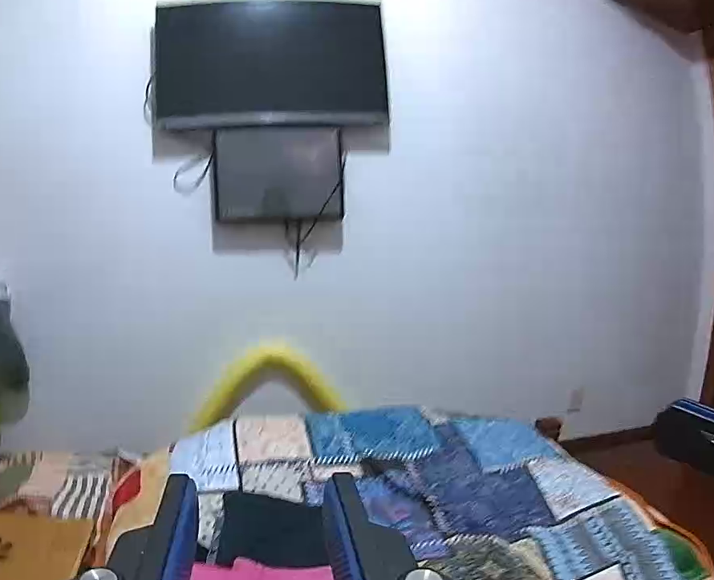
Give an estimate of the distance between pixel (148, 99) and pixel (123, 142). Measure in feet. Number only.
0.5

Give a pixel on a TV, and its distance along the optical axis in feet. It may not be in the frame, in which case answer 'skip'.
(268, 65), 4.6 ft

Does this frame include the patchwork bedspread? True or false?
true

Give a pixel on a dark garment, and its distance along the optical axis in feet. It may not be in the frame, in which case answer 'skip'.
(272, 530), 1.8 ft

